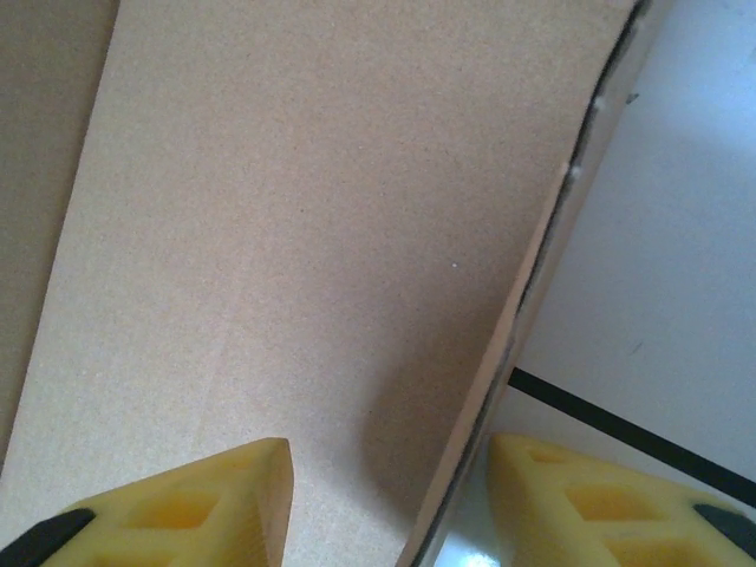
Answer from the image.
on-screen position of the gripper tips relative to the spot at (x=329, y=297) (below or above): Below.
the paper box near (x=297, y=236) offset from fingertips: 23 mm left, then 31 mm up, then 45 mm forward.
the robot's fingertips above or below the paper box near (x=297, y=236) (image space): Below.
